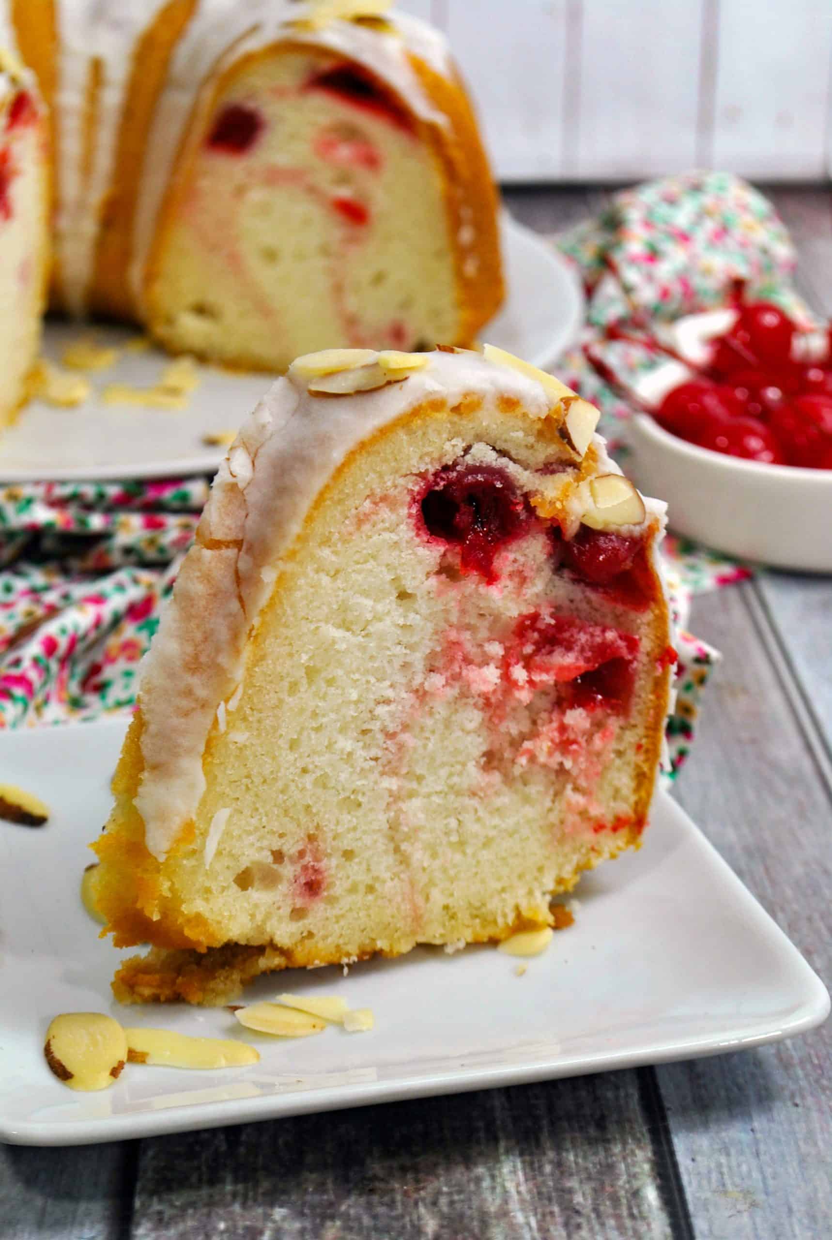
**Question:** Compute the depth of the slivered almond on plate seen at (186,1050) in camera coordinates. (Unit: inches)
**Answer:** 12.4 inches

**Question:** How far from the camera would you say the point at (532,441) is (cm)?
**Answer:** 32.7 centimetres

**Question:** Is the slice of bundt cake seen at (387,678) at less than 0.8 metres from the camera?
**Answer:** yes

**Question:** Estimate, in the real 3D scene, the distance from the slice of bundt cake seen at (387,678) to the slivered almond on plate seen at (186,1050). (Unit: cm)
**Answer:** 6.1 centimetres

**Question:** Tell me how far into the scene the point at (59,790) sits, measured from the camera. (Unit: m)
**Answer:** 0.369 metres

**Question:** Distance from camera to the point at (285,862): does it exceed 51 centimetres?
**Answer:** no

